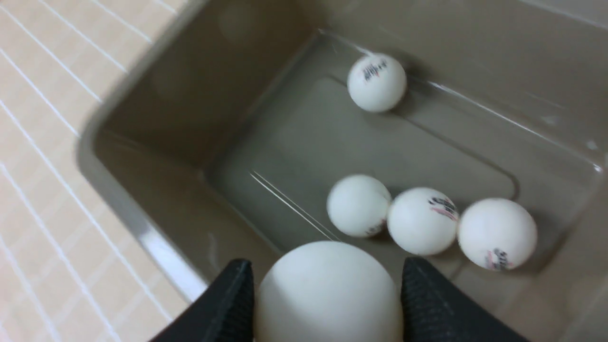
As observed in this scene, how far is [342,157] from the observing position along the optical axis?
0.31 metres

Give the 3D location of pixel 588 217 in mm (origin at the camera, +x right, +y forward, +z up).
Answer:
(155, 245, -22)

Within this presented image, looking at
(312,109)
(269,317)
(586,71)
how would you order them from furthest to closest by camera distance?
(312,109), (586,71), (269,317)

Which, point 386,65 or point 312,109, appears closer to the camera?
point 386,65

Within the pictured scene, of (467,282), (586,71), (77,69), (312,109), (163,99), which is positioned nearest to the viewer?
(586,71)

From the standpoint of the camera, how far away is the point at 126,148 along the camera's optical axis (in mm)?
305

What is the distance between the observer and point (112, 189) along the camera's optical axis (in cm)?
25.9

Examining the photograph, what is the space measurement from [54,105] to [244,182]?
275 millimetres

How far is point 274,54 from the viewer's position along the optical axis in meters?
0.36

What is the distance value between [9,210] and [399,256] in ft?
1.28

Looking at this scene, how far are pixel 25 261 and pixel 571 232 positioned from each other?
1.433 feet

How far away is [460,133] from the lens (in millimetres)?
292

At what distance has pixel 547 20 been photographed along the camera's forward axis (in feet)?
0.69

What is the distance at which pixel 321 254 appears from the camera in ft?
0.38

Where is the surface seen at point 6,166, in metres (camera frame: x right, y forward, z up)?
(-0.326, 0.459, 0.012)

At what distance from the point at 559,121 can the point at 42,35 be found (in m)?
0.57

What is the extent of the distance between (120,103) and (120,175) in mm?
58

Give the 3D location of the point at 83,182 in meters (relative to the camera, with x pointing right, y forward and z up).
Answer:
(-0.215, 0.405, -0.004)

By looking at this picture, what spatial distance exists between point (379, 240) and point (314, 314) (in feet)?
0.60

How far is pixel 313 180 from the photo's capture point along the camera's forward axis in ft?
1.03

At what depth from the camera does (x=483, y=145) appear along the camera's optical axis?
11.19 inches

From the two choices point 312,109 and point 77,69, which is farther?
point 77,69

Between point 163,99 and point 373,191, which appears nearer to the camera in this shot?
point 373,191
